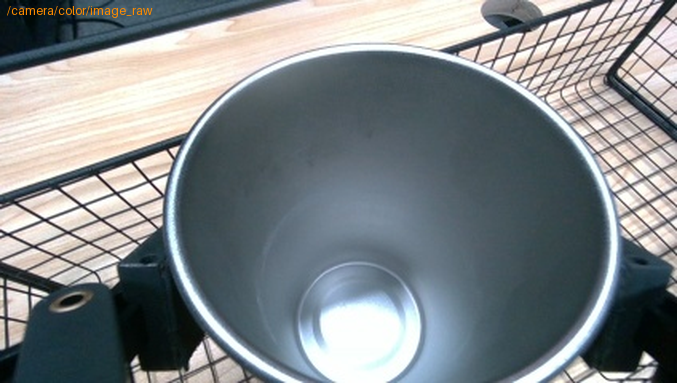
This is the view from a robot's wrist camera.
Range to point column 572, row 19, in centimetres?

28.0 cm.

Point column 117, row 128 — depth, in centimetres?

Estimated at 22.5 cm.

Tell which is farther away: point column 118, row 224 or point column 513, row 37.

Point column 513, row 37, I'd say.

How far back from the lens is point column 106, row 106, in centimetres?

Point column 106, row 106 sits about 23.4 cm away.

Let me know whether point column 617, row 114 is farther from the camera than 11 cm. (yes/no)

yes

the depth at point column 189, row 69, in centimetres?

Looks like 25.1 cm.

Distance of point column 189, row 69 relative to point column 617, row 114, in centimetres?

It comes to 29.8 cm.

